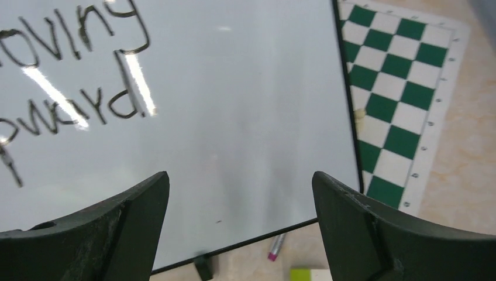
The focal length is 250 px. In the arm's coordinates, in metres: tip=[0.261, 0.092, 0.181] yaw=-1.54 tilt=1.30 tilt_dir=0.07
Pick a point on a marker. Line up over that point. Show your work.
Marker: pixel (276, 246)
Where the gripper would land: (260, 211)
Error right in the image ≈ 0.013 m
Error up in the image ≈ -0.030 m
Image right, in the arm's axes = (cos(yaw), sin(yaw)) = (cos(-1.54), sin(-1.54)) = (0.031, -1.000)
Image up, in the arm's axes = (-sin(yaw), cos(yaw)) = (1.000, 0.031)
Move = error right * image right + error up * image up = 0.013 * (0.031, -1.000) + (-0.030) * (1.000, 0.031) = (-0.030, -0.014) m
Goal = tip + move = (0.261, 0.092) + (-0.030, -0.014) = (0.231, 0.078) m
Length of the move = sqrt((-0.030)^2 + (-0.014)^2) = 0.033 m
Lined up already (within 0.02 m)? 0.033 >= 0.02, so no
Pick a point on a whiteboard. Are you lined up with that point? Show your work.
Whiteboard: pixel (190, 88)
Where the gripper would land: (260, 211)
Error right in the image ≈ -0.045 m
Error up in the image ≈ 0.081 m
Image right, in the arm's axes = (cos(yaw), sin(yaw)) = (cos(-1.54), sin(-1.54)) = (0.031, -1.000)
Image up, in the arm's axes = (-sin(yaw), cos(yaw)) = (1.000, 0.031)
Move = error right * image right + error up * image up = -0.045 * (0.031, -1.000) + 0.081 * (1.000, 0.031) = (0.080, 0.048) m
Goal = tip + move = (0.261, 0.092) + (0.080, 0.048) = (0.341, 0.140) m
Length of the move = sqrt(0.080^2 + 0.048^2) = 0.093 m
Lined up (within 0.02 m)? 0.093 >= 0.02, so no
